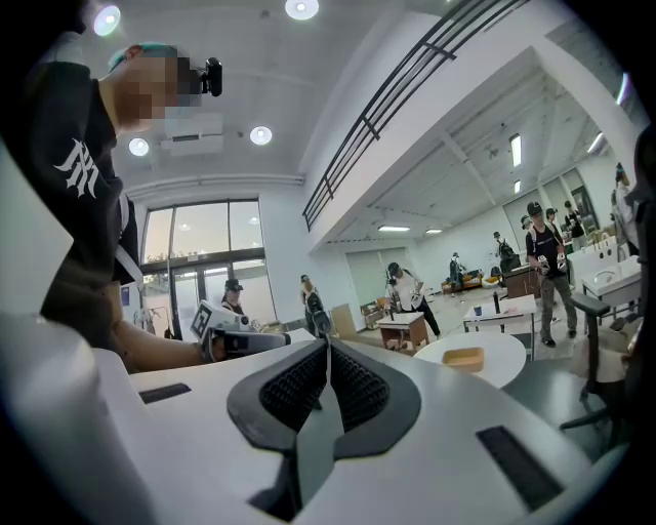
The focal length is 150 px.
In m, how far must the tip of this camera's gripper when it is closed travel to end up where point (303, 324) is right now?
3.545

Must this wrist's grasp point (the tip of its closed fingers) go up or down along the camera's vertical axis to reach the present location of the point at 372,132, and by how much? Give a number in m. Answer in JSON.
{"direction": "up", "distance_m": 2.052}

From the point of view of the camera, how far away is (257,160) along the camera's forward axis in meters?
3.859

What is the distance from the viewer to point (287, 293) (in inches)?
151.74

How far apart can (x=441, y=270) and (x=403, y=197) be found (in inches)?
181.51

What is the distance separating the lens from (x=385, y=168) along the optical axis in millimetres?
1694

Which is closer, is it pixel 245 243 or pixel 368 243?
pixel 245 243

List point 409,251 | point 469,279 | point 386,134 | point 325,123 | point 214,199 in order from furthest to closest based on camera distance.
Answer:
point 409,251 > point 469,279 > point 214,199 > point 325,123 > point 386,134

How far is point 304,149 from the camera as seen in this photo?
11.702 feet

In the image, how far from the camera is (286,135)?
11.010 ft

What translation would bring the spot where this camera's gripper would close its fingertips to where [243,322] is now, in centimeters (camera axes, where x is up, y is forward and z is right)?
(-6.4, 17.6, -16.9)

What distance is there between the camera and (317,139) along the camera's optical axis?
3.236 meters

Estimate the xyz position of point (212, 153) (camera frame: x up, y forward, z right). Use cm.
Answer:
(303.8, 306.4, -317.3)

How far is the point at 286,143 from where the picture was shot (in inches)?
140.48

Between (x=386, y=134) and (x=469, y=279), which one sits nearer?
(x=386, y=134)

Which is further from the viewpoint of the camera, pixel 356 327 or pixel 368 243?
pixel 368 243

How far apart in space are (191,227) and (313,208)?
11.179ft

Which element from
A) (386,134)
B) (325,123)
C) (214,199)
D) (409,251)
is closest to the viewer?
(386,134)

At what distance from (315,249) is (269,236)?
1.306m

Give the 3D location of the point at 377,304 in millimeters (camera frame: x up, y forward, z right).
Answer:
(-1251, 4808, 1544)

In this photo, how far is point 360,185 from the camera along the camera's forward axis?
7.057ft

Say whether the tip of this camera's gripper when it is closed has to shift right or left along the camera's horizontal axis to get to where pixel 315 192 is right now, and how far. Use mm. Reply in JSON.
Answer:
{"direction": "left", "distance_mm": 357}

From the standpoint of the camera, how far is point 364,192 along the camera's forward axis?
2.099 m

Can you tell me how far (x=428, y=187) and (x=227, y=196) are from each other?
5.176 metres

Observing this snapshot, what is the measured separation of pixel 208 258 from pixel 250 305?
1605 mm

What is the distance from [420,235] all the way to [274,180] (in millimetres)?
6154

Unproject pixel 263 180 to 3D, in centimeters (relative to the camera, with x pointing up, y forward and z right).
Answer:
(247.4, 402.8, -193.0)
